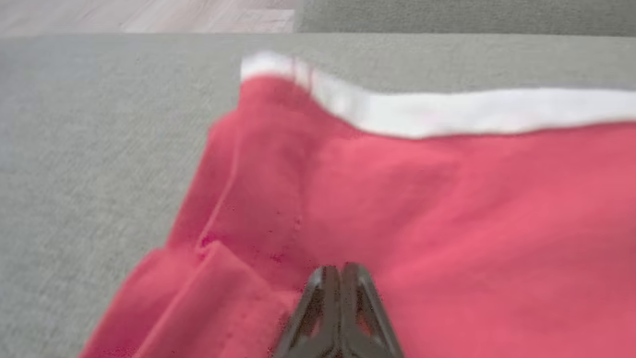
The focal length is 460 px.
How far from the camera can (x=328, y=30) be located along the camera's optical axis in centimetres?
41.6

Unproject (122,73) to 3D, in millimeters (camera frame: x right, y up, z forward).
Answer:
(-98, 52, 239)

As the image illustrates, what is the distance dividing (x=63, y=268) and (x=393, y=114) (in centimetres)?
12.0

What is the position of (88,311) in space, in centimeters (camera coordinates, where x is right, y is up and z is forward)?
(-6.4, -3.7, 12.4)

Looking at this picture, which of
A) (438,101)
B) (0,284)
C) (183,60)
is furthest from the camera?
(183,60)

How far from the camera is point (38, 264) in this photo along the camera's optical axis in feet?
0.463

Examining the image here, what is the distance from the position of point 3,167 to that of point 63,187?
39 millimetres

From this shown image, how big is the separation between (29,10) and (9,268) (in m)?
1.597

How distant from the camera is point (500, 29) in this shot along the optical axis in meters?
0.358

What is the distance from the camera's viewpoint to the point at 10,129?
21.0cm

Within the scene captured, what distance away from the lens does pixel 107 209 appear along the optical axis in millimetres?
155

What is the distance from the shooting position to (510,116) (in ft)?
0.540

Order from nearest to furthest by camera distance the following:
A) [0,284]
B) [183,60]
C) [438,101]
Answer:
[0,284], [438,101], [183,60]

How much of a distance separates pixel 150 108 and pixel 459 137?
0.430ft

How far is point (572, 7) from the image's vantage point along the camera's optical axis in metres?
0.337

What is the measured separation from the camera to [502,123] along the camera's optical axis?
16.2 centimetres

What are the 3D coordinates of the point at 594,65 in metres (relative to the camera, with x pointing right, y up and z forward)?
(0.117, 0.048, 0.196)

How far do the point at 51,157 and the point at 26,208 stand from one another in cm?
3.0

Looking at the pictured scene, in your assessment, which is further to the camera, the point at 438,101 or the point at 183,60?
the point at 183,60

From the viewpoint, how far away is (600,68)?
0.194 m

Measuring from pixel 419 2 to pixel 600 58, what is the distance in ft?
0.659

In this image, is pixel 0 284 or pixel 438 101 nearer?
pixel 0 284
